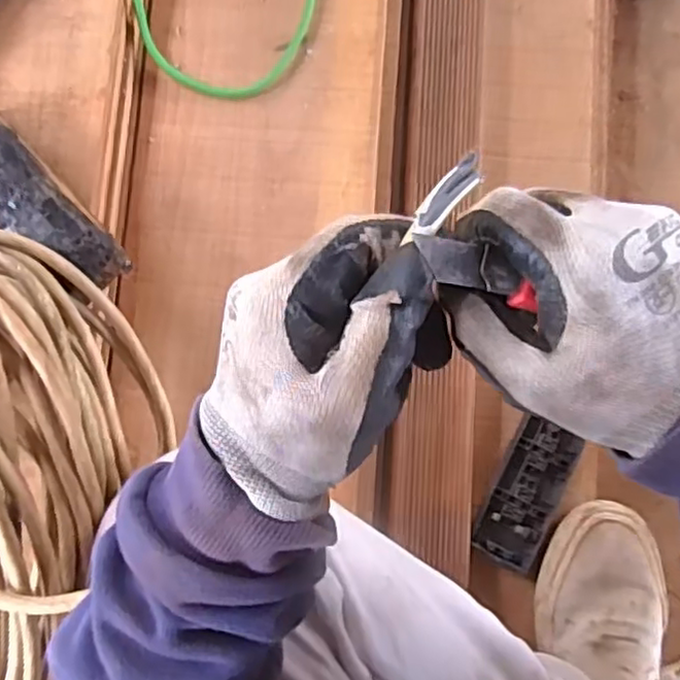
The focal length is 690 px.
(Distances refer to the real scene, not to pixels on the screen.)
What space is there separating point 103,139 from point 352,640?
0.39 metres

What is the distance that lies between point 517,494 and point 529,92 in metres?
0.40

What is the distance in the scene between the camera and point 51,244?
0.43 metres

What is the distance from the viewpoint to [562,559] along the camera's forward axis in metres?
0.63

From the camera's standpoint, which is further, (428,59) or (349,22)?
(428,59)

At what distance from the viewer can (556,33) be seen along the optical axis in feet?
2.33

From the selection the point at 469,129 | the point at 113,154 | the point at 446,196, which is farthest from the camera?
the point at 469,129

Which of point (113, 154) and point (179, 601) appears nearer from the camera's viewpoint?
point (179, 601)

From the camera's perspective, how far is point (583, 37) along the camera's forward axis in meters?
0.71

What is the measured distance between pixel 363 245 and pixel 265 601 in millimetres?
146

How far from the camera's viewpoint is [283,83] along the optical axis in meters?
0.55

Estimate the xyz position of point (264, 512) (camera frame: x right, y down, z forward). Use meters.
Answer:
(-0.030, 0.066, 0.270)

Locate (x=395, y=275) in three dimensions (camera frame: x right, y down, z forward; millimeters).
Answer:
(19, -24, 251)

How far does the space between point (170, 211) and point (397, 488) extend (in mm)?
311

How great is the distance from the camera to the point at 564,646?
24.00 inches

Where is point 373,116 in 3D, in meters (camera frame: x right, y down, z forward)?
(0.026, -0.182, 0.549)

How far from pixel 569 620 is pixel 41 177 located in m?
0.55

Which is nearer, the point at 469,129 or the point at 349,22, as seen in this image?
the point at 349,22

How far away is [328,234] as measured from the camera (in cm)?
25.5

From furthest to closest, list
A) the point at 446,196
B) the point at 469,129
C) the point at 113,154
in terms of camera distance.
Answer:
the point at 469,129, the point at 113,154, the point at 446,196

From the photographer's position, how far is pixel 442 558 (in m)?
0.61

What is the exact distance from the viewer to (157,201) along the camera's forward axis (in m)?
0.54

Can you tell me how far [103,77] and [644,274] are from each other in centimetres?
42.8
